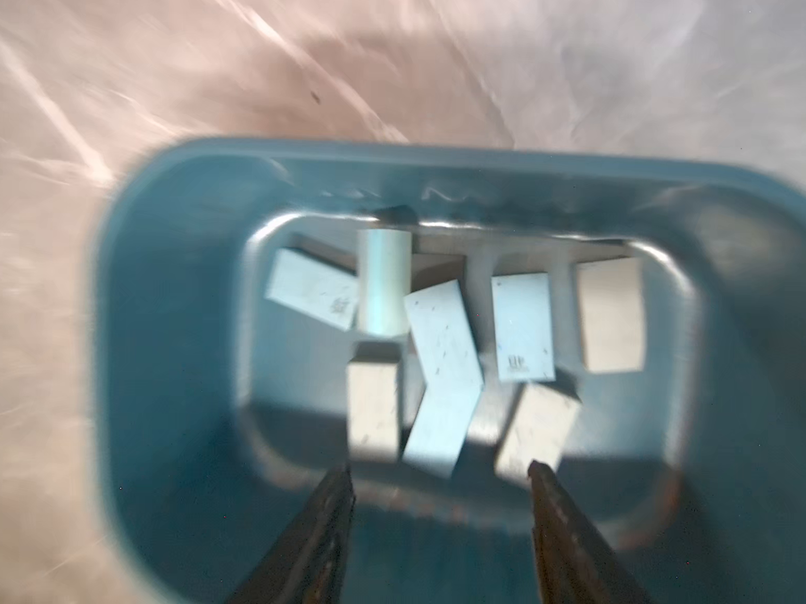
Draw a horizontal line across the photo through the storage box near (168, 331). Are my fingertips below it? yes
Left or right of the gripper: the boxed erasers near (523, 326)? right
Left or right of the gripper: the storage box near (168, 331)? left
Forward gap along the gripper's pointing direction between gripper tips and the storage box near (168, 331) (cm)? around 6.2 centimeters
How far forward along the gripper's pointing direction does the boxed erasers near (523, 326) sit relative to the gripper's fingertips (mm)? around 69 millimeters
